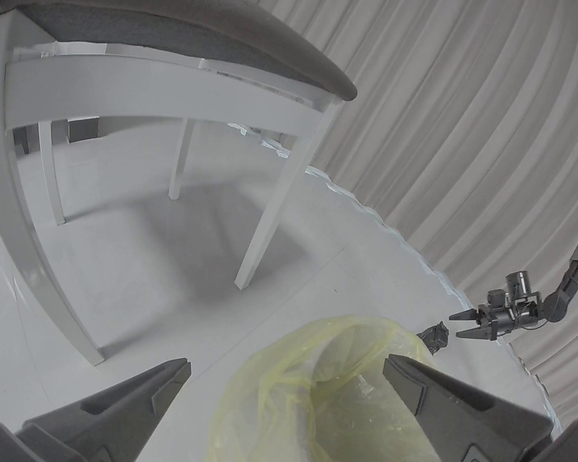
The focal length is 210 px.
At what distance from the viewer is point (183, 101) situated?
143 millimetres

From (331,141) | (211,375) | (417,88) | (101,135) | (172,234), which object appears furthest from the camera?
(331,141)

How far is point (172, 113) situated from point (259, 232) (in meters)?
0.276

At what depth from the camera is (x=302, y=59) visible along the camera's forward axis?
0.165 m

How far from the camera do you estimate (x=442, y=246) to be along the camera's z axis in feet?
3.540

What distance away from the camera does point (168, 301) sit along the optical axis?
0.374 meters

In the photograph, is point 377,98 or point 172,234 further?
point 377,98

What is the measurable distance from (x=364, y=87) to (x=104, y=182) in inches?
54.76

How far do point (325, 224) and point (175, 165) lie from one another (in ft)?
2.020

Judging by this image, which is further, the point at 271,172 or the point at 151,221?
the point at 271,172

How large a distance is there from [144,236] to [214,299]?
24.3 cm

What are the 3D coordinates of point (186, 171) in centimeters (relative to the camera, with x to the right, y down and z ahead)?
(-39.7, -23.9, 77.4)

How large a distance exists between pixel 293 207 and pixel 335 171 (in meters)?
0.629

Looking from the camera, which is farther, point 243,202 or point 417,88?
point 417,88

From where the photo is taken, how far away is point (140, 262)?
407 mm

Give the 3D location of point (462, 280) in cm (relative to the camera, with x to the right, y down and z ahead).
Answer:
(102.8, 26.6, 102.9)

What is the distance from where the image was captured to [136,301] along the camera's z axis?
0.339 metres

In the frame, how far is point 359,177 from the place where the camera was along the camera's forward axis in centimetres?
130.2

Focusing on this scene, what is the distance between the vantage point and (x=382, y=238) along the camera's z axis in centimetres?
109.6

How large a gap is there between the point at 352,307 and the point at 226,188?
24.08 inches

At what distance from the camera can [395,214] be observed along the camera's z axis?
121.0cm

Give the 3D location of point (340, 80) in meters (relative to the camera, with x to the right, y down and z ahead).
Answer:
(0.058, -0.170, 0.212)

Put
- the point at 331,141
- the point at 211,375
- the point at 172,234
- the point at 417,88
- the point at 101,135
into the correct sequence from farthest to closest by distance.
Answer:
the point at 331,141 > the point at 417,88 > the point at 101,135 > the point at 172,234 > the point at 211,375
